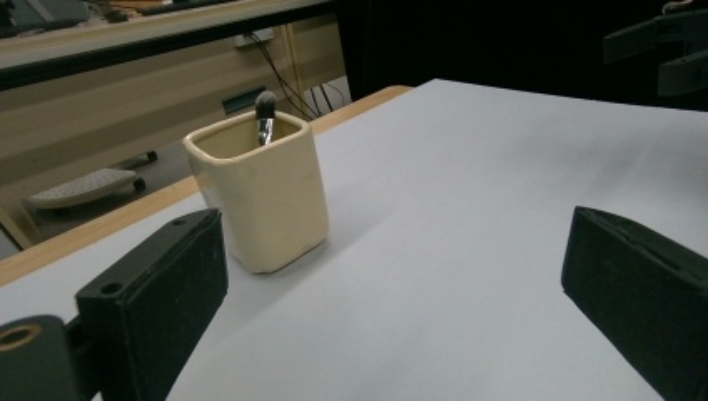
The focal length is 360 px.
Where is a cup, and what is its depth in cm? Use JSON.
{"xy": [259, 181], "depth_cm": 25.1}
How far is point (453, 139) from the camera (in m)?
0.47
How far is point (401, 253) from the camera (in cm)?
30.2
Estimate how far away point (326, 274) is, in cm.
29.1
